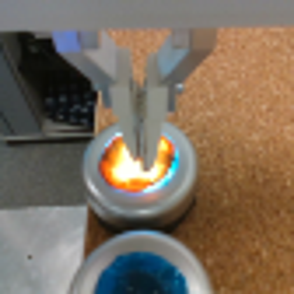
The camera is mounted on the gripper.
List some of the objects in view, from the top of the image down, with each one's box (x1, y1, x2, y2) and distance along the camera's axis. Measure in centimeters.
- silver round container: [84, 122, 196, 228], 19.3 cm
- silver round container: [70, 231, 214, 294], 17.7 cm

